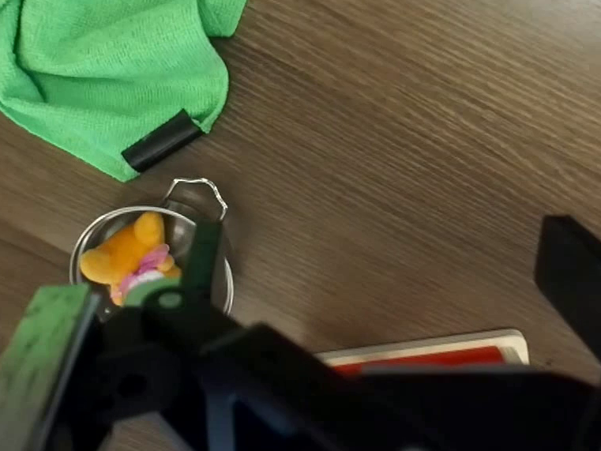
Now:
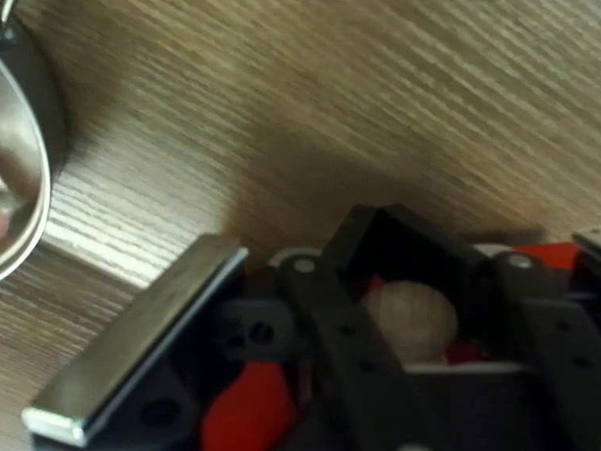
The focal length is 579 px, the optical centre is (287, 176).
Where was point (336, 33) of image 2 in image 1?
[356, 219]
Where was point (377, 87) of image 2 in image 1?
[378, 242]
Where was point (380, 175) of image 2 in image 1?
[386, 285]
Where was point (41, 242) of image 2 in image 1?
hidden
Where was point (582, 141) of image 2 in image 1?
[484, 263]
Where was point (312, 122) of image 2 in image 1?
[349, 260]
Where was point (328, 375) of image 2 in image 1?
on the gripper
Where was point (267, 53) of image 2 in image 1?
[325, 229]
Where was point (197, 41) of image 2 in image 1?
[293, 226]
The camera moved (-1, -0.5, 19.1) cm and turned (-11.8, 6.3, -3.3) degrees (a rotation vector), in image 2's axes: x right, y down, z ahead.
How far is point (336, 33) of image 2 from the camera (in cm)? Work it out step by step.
Match in image 1: (356, 219)
Lens distortion: small
With the camera's turn undone = (356, 219) rotated by (11.8, -6.3, 3.3) degrees = (293, 101)
Shift in y = 101 - 33 = 68 px
Pixels from centre = 101 - 176 = -75 px
Depth = (focal length * move down - pixels from centre * move ahead) / shift = (579 * (-0.5) - (-75) * 19.1) / 68 = (-289.5 - (-1432.5)) / 68 = 1143 / 68 = 16.8 cm
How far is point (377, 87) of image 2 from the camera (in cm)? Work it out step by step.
Match in image 1: (378, 242)
Lens distortion: small
With the camera's turn undone = (378, 242) rotated by (11.8, -6.3, 3.3) degrees = (313, 125)
Shift in x = 313 - 377 = -64 px
Pixels from centre = 313 - 287 = 26 px
Depth = (focal length * move right - pixels from centre * move ahead) / shift = (579 * (-1) - 26 * 19.1) / (-64) = (-579 - 496.6) / (-64) = -1075.6 / (-64) = 16.8 cm
